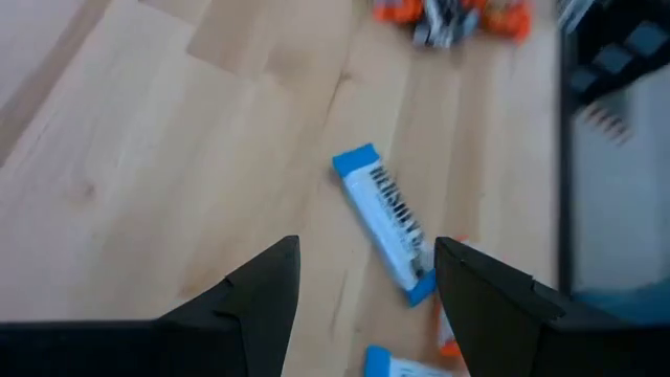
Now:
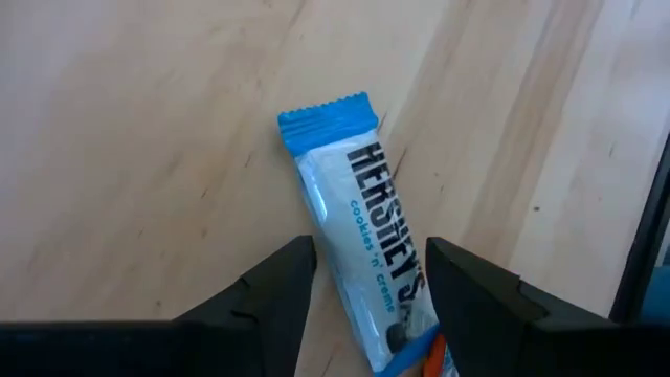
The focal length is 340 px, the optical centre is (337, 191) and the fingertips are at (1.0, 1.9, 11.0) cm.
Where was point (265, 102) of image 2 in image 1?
[321, 155]
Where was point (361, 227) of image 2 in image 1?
[382, 206]
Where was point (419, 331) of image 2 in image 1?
[427, 267]
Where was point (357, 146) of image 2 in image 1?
[373, 168]
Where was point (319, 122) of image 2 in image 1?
[351, 159]
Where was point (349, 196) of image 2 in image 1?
[374, 192]
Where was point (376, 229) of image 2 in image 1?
[392, 208]
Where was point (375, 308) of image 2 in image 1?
[397, 249]
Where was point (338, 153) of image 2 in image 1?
[364, 172]
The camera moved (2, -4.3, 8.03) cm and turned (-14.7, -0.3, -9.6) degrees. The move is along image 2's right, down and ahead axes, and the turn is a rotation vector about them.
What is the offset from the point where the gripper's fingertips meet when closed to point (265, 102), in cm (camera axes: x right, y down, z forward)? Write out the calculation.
In image 1: (321, 155)
Lens distortion: small
Without the rotation = (321, 155) rotated by (14.7, 0.3, 9.6) degrees = (336, 60)
Disparity in x = 336 - 265 = 71 px
Pixels from centre = 336 - 337 = -1 px
Depth = (focal length × move right - pixels from centre × move ahead) / disparity = (340 × 2 - (-1) × 8.03) / 71 = (680 - (-8.03)) / 71 = 688.03 / 71 = 9.7 cm
Right of the camera = (x - centre x) × depth / focal length = (265 - 337) × 9.7 / 340 = -2.1 cm
Down from the camera = (y - centre y) × depth / focal length = (102 - 191) × 9.7 / 340 = -2.5 cm
Offset = (right, down, depth) - fingertips = (-2.1, -2.5, 9.7) - (1.0, 1.9, 11.0) = (-3.1, -4.4, -1.3) cm
Is that point where the fingertips would close? no
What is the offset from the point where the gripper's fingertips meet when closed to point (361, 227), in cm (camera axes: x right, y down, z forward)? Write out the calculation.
In image 1: (382, 206)
Lens distortion: small
Without the rotation = (382, 206) rotated by (14.7, 0.3, 9.6) degrees = (389, 126)
Disparity in y = 126 - 227 = -101 px
Pixels from centre = 126 - 191 = -65 px
Depth = (focal length × move down - pixels from centre × move ahead) / disparity = (340 × (-4.3) - (-65) × 8.03) / (-101) = (-1462 - (-521.95)) / (-101) = -940.05 / (-101) = 9.3 cm
Right of the camera = (x - centre x) × depth / focal length = (361 - 337) × 9.3 / 340 = 0.7 cm
Down from the camera = (y - centre y) × depth / focal length = (227 - 191) × 9.3 / 340 = 1.0 cm
Offset = (right, down, depth) - fingertips = (0.7, 1.0, 9.3) - (1.0, 1.9, 11.0) = (-0.3, -0.9, -1.7) cm
Is that point where the fingertips would close? maybe
